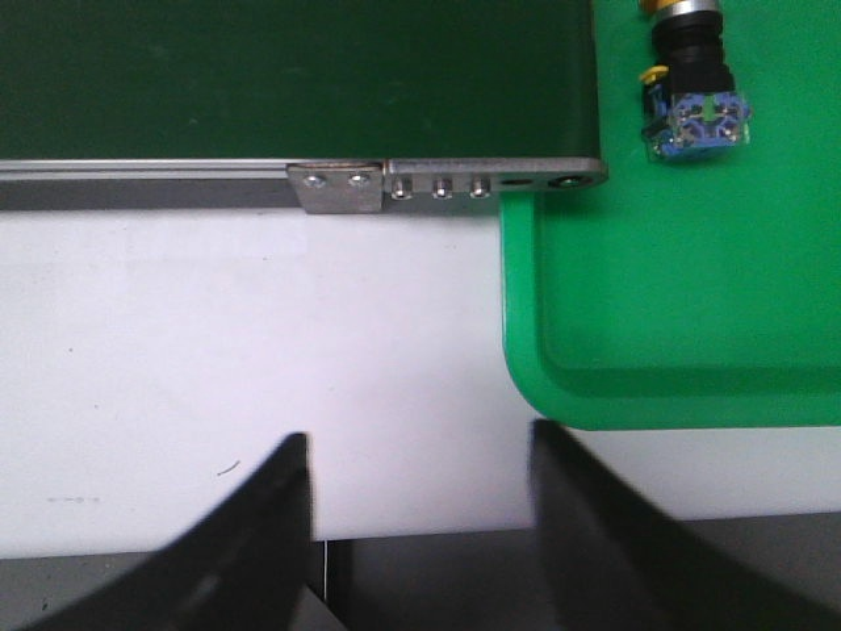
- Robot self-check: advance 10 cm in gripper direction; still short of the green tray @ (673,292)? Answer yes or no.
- Yes.
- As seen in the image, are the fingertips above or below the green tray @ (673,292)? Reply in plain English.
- In the image, the fingertips are below the green tray @ (673,292).
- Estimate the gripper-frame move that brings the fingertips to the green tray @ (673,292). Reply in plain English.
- Move the gripper 12 cm to the right, 3 cm down and 18 cm forward.
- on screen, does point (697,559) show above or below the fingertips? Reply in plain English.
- Point (697,559) appears below the fingertips in the photo.
